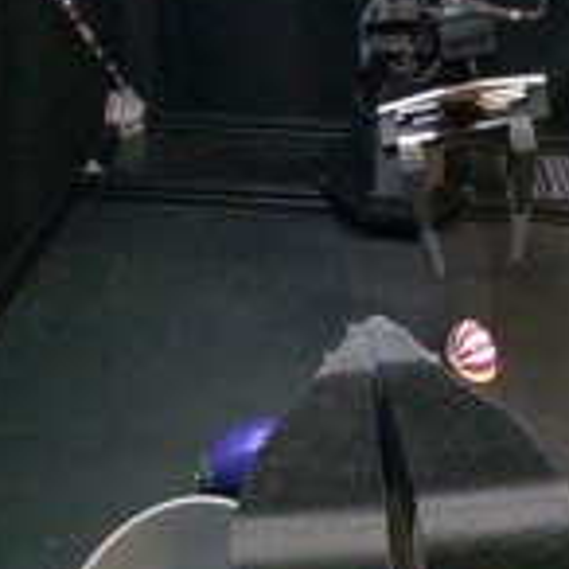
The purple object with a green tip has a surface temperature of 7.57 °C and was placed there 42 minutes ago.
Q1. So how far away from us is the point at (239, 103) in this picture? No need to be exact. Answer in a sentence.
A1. The depth of the point at (239, 103) is 112 centimeters.

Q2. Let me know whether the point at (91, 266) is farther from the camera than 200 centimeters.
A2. No

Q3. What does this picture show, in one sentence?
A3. A robot workspace with a dark surface, where a gripper in the foreground partly hides a purple object and a pale round-rimmed item, with a small striped object to the right and another robot arm behind.

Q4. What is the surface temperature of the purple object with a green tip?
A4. 7.57 °C

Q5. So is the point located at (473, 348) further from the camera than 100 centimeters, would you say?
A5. No

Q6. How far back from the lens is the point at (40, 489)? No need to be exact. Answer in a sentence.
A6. From the lens, the point at (40, 489) is about 58 centimeters away.

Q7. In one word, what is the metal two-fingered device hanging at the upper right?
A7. Gripper

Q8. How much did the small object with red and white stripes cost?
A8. Can't tell from the photo.

